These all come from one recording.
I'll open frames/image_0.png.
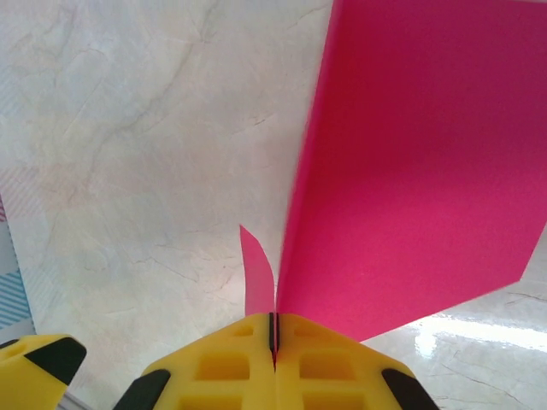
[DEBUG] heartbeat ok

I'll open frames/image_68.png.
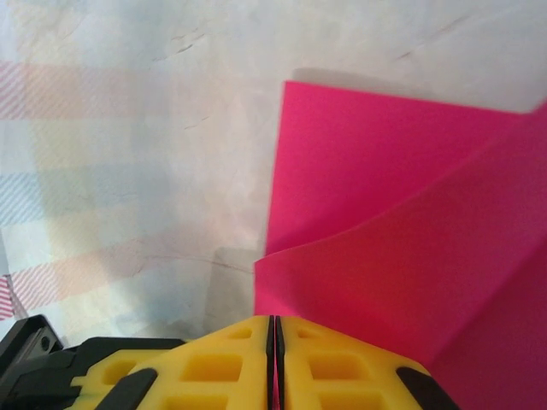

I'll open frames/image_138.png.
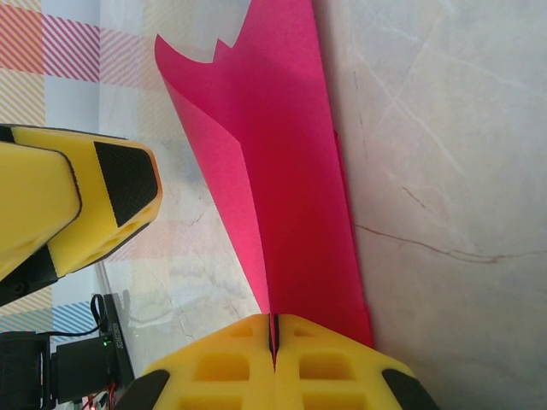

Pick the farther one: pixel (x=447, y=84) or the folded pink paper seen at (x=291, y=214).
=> the folded pink paper seen at (x=291, y=214)
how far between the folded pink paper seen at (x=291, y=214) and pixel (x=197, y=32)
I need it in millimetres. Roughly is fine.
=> approximately 123 millimeters
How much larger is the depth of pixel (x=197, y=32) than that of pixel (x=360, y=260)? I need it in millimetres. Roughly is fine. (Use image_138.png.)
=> approximately 86 millimeters
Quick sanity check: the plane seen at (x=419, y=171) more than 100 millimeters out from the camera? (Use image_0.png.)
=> yes
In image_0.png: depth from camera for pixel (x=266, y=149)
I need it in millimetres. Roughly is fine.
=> approximately 209 millimeters
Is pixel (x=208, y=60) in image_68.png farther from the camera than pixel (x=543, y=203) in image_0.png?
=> no
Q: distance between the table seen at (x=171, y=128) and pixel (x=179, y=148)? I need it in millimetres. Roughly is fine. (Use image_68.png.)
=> approximately 9 millimeters
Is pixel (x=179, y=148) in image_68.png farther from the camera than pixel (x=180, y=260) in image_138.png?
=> no
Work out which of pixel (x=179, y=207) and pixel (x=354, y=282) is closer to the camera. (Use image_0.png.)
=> pixel (x=354, y=282)
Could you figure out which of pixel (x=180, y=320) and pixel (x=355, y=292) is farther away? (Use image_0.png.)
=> pixel (x=180, y=320)
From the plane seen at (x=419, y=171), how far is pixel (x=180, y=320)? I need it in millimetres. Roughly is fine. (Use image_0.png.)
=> approximately 240 millimeters
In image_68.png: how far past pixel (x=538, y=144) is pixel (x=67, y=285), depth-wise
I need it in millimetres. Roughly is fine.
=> approximately 247 millimeters
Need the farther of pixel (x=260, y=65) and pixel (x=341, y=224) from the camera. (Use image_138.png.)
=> pixel (x=260, y=65)
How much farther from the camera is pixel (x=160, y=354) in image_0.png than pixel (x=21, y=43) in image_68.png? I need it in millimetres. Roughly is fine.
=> 82 millimeters
